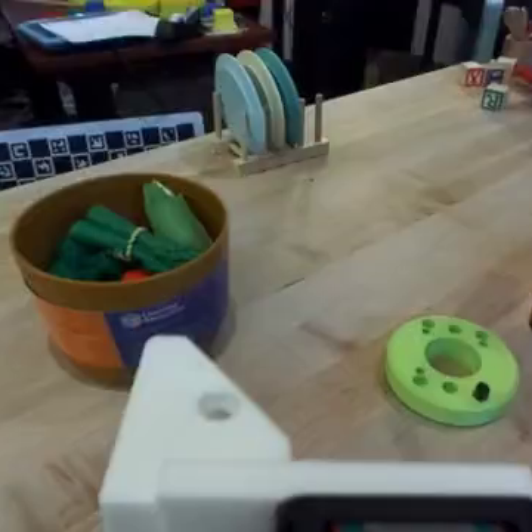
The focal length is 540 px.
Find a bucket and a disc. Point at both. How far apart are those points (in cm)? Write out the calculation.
Bucket: pixel (104, 316), depth ≈ 31.5 cm
Disc: pixel (244, 117), depth ≈ 59.7 cm
Difference in the image plane ≈ 20.6 cm
Depth difference = 59.7 - 31.5 = 28.2 cm
Distance = √(difference in the image plane² + depth difference²) = √(20.6² + 28.2²) = 34.9 cm
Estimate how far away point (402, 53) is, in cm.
280.1
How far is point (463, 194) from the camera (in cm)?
60.1
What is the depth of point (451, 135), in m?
0.735
